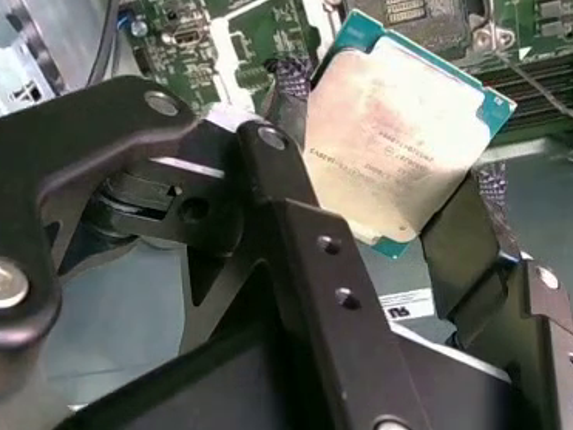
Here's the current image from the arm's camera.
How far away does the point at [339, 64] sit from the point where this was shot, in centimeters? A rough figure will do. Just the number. 13
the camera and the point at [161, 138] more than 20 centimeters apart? No.
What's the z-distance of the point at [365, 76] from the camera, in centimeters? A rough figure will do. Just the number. 13
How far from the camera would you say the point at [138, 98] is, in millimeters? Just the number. 102
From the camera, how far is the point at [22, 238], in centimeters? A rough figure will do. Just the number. 7
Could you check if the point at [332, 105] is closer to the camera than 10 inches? Yes.
